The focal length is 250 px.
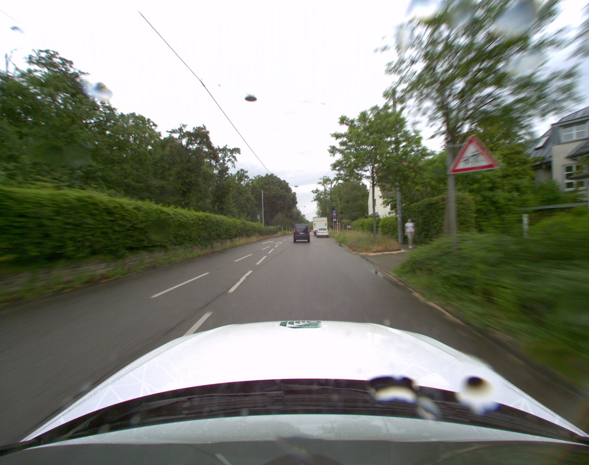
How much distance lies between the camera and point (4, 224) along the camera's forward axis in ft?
18.9

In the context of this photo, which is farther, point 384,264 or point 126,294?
point 384,264

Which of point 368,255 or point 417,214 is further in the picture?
point 417,214

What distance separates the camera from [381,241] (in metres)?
13.8

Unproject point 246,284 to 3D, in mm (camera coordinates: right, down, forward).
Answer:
(-1290, 1377, 6838)

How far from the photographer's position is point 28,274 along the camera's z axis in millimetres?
6527

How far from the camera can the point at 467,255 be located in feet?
15.3

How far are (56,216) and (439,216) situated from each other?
48.9 feet

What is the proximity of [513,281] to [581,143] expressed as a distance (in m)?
21.2

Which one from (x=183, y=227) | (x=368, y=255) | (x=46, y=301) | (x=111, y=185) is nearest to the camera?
(x=46, y=301)

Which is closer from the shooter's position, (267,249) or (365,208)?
(267,249)

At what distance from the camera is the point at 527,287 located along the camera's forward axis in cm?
319

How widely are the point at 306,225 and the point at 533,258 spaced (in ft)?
67.3

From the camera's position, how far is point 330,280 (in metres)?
7.13

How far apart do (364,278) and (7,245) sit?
31.3 ft

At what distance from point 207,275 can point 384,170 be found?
1196 centimetres

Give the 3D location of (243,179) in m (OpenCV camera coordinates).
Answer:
(-13.73, -13.97, 67.19)

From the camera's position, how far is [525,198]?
15658mm

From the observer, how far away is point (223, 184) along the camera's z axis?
127 ft

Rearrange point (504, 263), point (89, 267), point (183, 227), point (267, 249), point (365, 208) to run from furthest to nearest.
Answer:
point (365, 208) > point (267, 249) > point (183, 227) > point (89, 267) > point (504, 263)

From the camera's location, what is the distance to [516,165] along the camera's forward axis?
19.7 meters

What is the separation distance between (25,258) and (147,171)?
762 inches

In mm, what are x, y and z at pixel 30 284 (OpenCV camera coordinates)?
(-6567, 1258, 6398)
